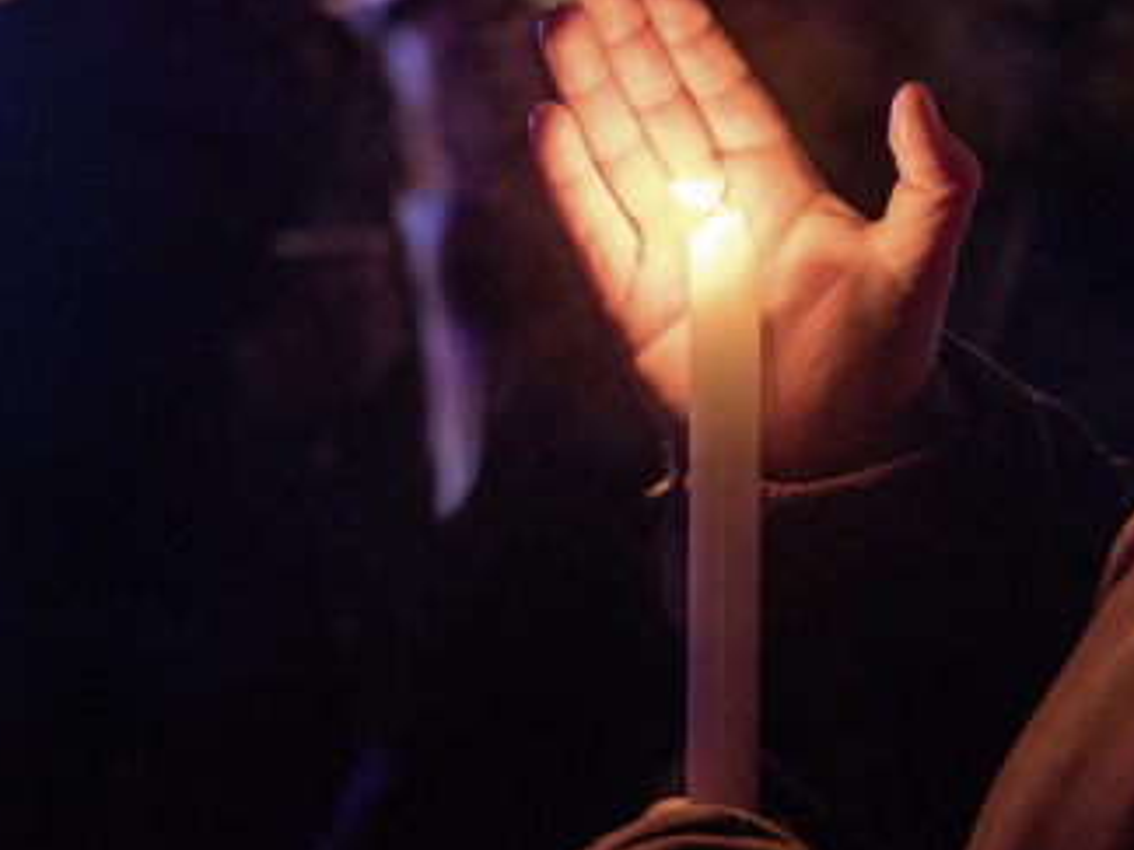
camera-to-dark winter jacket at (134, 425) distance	1.90 metres
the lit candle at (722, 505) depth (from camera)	0.89 metres
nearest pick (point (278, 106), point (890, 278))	point (890, 278)
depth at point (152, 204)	1.89 metres
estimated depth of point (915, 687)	0.97 metres
